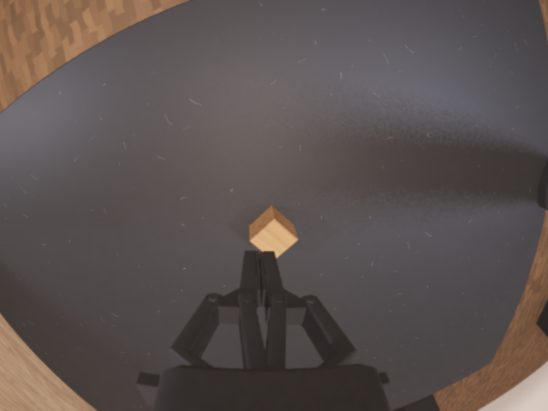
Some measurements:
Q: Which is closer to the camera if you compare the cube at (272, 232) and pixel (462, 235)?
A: cube at (272, 232)
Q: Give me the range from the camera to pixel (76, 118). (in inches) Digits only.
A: 8.3
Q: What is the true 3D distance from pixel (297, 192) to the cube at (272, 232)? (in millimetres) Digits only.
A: 47
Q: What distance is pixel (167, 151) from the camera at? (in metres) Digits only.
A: 0.234
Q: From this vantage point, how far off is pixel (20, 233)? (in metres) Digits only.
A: 0.250
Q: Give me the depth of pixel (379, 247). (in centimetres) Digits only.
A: 29.7
